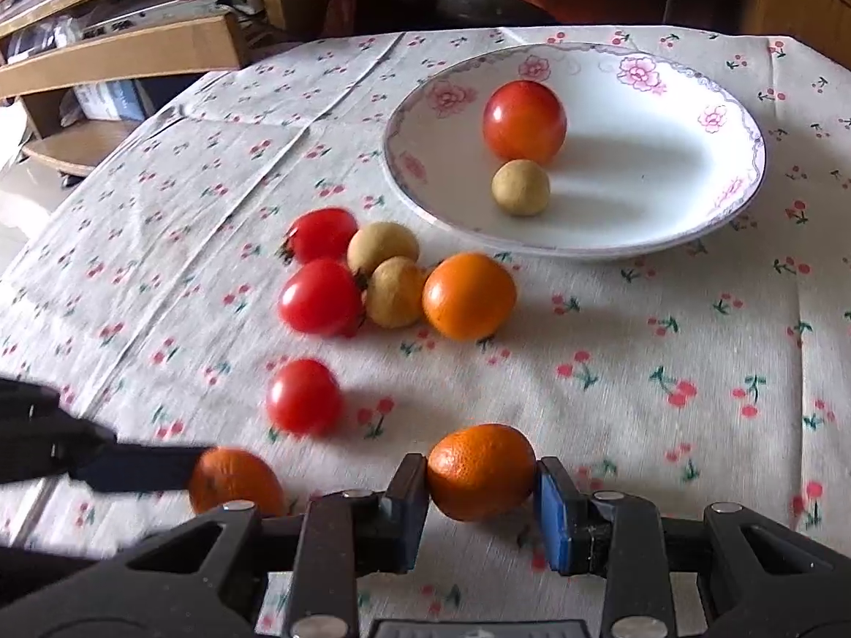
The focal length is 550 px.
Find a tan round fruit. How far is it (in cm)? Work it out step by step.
Location: (520, 189)
Edges: (491, 187), (549, 187)
Size in pixels = 549 − 491 = 58 px
True size ≈ 2.5 cm
Depth = focal length × true size / size in pixels = 550 × 2.5 / 58 = 23.7 cm
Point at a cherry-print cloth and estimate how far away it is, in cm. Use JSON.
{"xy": [797, 364], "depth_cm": 18.6}
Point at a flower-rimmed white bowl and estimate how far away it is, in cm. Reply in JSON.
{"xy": [659, 159], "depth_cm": 25.5}
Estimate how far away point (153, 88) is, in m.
0.62
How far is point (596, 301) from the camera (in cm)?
21.7
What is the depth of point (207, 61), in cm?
41.1
